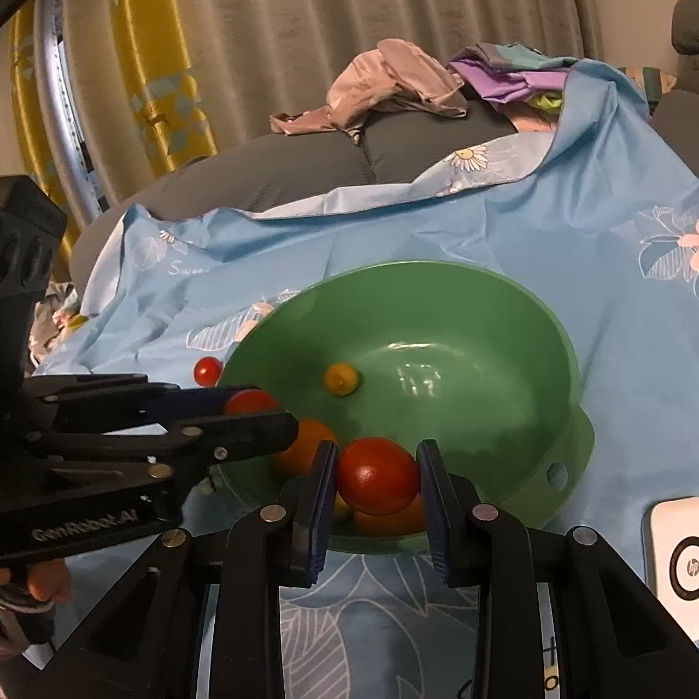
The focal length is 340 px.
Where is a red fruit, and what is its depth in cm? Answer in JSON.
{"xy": [377, 475], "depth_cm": 10.2}
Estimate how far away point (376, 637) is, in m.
0.133
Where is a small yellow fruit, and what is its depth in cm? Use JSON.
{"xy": [341, 379], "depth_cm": 25.5}
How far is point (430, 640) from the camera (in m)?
0.127
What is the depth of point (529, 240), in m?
0.413
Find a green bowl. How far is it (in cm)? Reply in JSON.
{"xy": [462, 359], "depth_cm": 25.3}
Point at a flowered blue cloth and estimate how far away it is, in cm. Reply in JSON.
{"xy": [645, 263], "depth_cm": 33.0}
